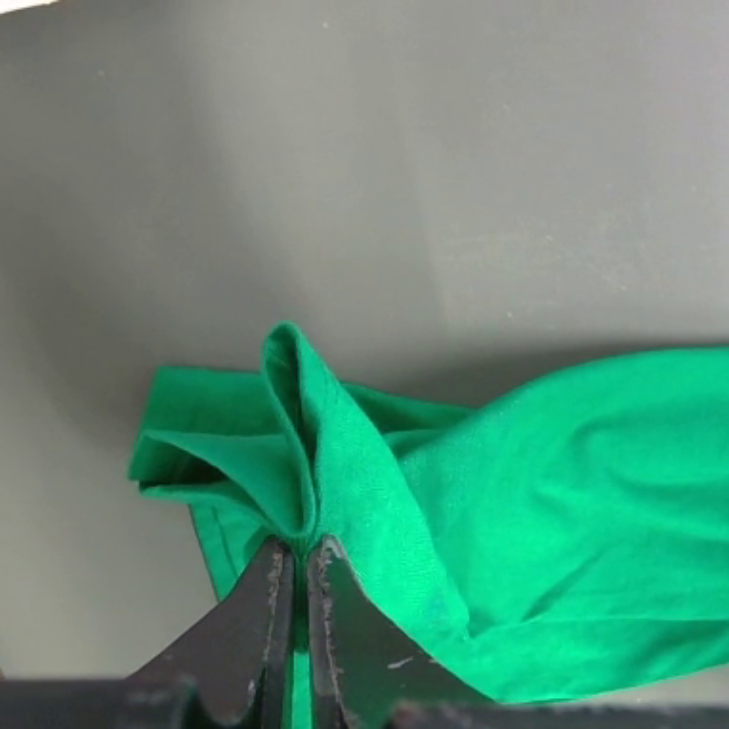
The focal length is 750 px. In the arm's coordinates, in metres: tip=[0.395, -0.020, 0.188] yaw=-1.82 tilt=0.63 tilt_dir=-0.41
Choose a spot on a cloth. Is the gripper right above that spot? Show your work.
Cloth: at (649, 516)
Going straight down, the gripper lands at: (259, 411)
Offset right in the picture ≈ 0.182 m
Offset up in the picture ≈ -0.057 m
Picture right, in the arm's axes = (cos(yaw), sin(yaw)) = (cos(-1.82), sin(-1.82)) = (-0.247, -0.969)
Picture up, in the arm's axes = (-sin(yaw), cos(yaw)) = (0.969, -0.247)
Move = offset right · picture right + offset up · picture up = 0.182 · (-0.247, -0.969) + (-0.057) · (0.969, -0.247) = (-0.100, -0.162) m
Target = tip + move = (0.395, -0.020) + (-0.100, -0.162) = (0.295, -0.182) m
Distance to move = √((-0.100)² + (-0.162)²) = 0.190 m
Lined up (within 0.02 m)? 0.190 ≥ 0.02, so no
